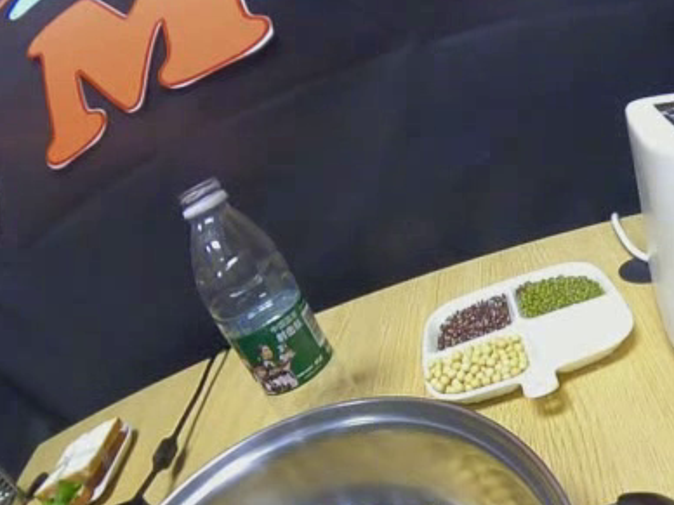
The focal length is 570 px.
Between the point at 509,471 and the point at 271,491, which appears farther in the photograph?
the point at 271,491

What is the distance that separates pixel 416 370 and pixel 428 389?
5.9 centimetres

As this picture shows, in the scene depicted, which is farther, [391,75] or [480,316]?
[391,75]

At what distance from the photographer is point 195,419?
1.780ft

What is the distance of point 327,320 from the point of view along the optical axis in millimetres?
595

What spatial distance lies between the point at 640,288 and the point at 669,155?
0.614ft

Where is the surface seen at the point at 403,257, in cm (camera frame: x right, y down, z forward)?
(7.9, 0.9, 65.3)

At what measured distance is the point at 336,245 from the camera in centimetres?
66.7

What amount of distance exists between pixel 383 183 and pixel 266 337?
1.078 ft

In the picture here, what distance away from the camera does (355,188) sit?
0.64 m

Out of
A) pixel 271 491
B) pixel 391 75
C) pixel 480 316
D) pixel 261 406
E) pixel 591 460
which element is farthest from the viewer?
pixel 391 75

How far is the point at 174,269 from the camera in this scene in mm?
698

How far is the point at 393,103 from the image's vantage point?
0.61 m

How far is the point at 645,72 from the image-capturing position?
524 mm

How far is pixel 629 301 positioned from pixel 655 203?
0.473ft

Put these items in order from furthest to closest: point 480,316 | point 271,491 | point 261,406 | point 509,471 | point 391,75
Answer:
point 391,75 > point 261,406 > point 480,316 > point 271,491 > point 509,471

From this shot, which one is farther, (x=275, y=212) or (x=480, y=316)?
(x=275, y=212)

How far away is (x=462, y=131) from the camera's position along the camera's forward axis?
597 mm

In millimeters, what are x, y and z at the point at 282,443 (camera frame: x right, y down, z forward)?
(-35, 110, 288)

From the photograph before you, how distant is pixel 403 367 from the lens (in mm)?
420

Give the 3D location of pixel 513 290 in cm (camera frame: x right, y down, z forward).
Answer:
(14.2, 3.5, 42.9)

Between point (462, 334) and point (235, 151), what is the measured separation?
0.40 m

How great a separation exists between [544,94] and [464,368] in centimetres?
38.0
